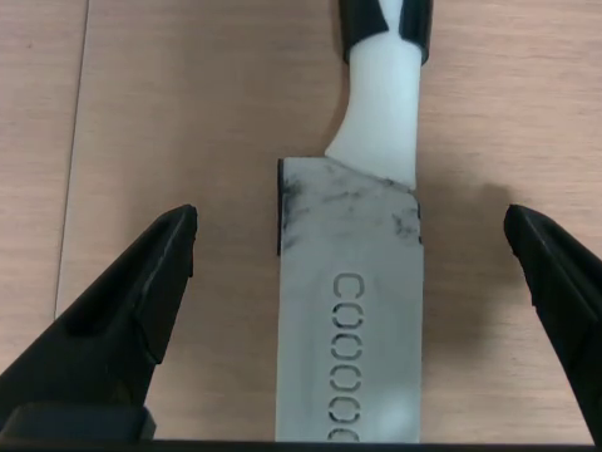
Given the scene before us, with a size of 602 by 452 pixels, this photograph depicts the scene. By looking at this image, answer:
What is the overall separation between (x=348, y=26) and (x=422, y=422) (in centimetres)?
14.3

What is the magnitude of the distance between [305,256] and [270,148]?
5.2 centimetres

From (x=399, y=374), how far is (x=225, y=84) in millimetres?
127

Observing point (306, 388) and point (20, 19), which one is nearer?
point (306, 388)

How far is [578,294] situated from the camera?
0.290 feet

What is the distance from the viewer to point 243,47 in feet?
0.56

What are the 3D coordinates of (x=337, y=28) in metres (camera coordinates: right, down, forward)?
(0.016, -0.082, 0.169)

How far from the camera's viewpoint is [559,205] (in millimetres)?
153

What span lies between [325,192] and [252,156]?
0.04 m

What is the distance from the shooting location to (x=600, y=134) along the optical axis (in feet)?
0.52

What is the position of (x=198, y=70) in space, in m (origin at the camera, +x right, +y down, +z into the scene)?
(-0.041, -0.063, 0.169)

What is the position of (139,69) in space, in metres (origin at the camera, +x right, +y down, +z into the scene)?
(-0.065, -0.063, 0.169)

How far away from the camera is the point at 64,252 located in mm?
154

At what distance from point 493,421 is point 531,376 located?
0.84 inches

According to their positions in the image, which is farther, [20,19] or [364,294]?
[20,19]

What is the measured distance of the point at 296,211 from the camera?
0.433ft

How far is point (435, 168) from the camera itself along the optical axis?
0.511 ft

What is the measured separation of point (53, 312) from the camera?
0.15 metres

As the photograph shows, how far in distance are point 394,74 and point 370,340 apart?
0.294 ft

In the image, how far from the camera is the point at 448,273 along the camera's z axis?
147 mm
